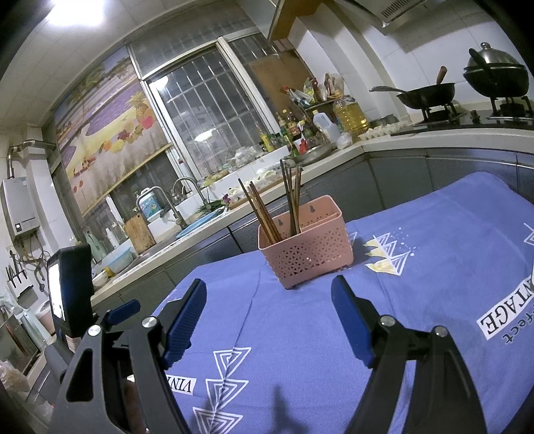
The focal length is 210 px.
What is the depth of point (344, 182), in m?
0.917
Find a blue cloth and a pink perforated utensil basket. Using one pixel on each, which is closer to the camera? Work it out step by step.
Blue cloth: pixel (436, 246), depth ≈ 27.6 cm
Pink perforated utensil basket: pixel (321, 249), depth ≈ 36.6 cm
Depths: 27.6 < 36.6
Closer: blue cloth
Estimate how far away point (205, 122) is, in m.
1.439
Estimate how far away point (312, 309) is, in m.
0.324
